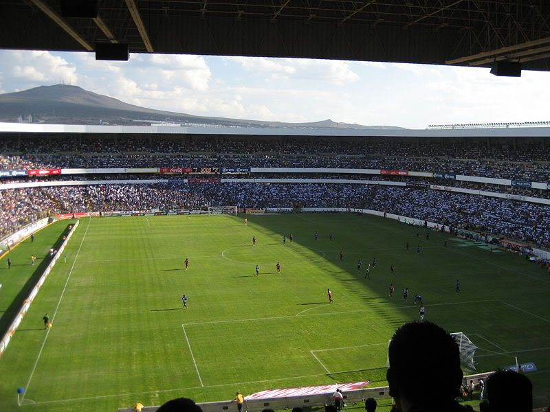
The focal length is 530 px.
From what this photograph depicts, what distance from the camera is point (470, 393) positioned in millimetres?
21703

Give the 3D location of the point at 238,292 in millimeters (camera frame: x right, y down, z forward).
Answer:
(-2593, 6132, 37406)

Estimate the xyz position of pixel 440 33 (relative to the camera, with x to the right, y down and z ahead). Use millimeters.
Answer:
(5921, -6192, 19000)

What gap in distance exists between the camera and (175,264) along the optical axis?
46000 millimetres

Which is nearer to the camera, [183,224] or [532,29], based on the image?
[532,29]

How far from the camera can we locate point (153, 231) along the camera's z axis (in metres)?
64.1

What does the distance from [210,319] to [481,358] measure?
15.1 meters

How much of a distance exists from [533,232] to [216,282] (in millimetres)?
36085

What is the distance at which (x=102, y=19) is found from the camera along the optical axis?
14492 millimetres

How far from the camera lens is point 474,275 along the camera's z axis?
143ft

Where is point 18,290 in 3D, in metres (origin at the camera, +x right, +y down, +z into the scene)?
(-17.79, 5.83, 36.75)

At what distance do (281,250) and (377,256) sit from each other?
925 centimetres

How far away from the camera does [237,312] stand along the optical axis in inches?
1298

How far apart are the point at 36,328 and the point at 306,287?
18.1m

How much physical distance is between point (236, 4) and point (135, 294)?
25.5 m

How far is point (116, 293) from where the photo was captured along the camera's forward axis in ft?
120

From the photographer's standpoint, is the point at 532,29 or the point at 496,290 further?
the point at 496,290

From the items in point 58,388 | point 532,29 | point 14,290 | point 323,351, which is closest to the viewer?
point 532,29

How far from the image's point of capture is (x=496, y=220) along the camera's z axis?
6362cm

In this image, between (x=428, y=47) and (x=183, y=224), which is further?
(x=183, y=224)

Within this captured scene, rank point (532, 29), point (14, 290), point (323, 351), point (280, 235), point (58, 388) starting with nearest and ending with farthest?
point (532, 29) → point (58, 388) → point (323, 351) → point (14, 290) → point (280, 235)

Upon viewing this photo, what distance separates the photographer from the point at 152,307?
110ft

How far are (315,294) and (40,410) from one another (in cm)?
2023
